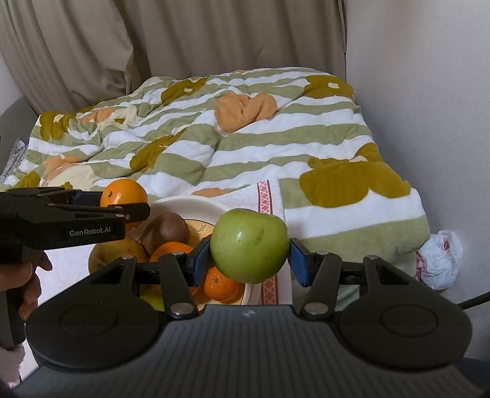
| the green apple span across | 0.045m |
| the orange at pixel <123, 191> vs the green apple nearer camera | the green apple |
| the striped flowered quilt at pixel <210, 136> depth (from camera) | 0.687m |
